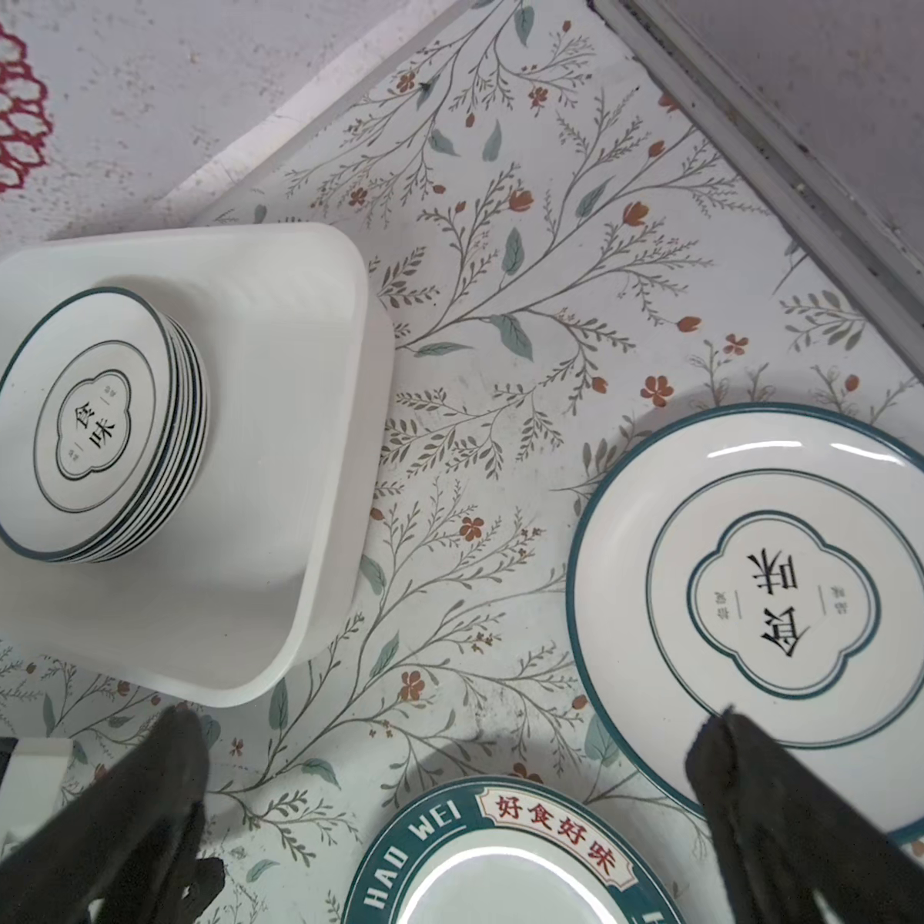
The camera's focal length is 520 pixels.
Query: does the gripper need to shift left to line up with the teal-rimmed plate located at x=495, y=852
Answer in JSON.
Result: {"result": false}
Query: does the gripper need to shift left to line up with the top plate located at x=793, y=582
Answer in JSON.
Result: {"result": false}
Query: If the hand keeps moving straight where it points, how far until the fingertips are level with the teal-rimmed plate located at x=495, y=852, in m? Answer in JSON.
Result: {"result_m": 0.089}
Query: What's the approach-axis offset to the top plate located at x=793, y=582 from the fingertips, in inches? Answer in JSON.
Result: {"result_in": 5.3}
